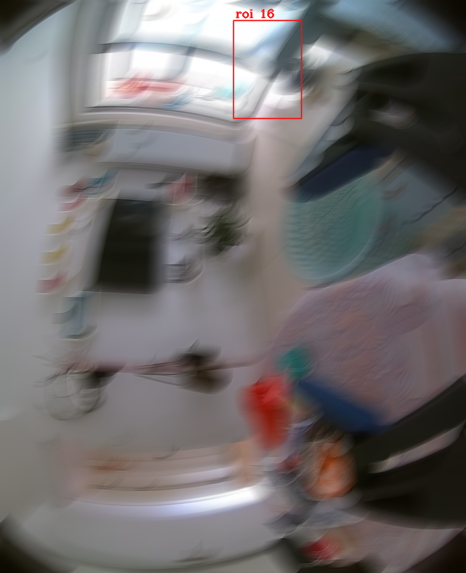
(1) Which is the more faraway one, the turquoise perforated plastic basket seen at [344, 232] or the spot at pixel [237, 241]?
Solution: spot at pixel [237, 241]
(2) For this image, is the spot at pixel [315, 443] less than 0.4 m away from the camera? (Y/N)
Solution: Y
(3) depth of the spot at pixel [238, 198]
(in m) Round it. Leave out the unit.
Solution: 2.6
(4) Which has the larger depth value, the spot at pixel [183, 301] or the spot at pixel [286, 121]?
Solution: spot at pixel [183, 301]
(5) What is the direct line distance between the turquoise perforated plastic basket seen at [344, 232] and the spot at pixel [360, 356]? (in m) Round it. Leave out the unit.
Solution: 0.4
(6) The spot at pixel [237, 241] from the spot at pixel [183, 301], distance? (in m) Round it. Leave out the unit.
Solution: 0.8
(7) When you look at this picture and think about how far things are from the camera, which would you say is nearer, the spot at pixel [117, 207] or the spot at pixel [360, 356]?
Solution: spot at pixel [360, 356]
